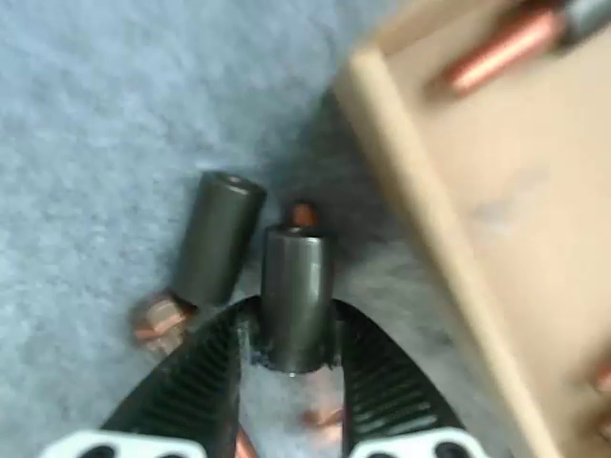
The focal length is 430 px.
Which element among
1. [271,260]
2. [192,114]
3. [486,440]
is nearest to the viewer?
[271,260]

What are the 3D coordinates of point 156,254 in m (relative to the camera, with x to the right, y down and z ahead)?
(-0.047, 0.007, 0.126)

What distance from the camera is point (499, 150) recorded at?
0.393ft

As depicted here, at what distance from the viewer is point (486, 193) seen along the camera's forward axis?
4.84 inches

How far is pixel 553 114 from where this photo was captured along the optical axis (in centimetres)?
11.8

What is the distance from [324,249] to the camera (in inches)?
3.70

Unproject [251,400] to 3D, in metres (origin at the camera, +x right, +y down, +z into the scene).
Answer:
(-0.021, 0.055, 0.140)

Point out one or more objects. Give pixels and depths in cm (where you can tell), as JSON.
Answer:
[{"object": "cardboard box", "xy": [410, 215]}, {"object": "black sleeve", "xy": [296, 272], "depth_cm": 9.4}]

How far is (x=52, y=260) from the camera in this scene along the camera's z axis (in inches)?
4.93

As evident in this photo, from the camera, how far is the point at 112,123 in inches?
4.57

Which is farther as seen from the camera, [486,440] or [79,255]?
[486,440]

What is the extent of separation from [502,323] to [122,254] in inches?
4.60

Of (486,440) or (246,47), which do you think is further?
(486,440)

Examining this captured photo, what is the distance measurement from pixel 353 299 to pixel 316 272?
0.04 metres

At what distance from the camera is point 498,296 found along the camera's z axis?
0.13 m

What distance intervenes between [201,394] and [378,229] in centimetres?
6.7

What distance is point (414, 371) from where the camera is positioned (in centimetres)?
9.3

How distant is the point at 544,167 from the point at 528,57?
0.099ft
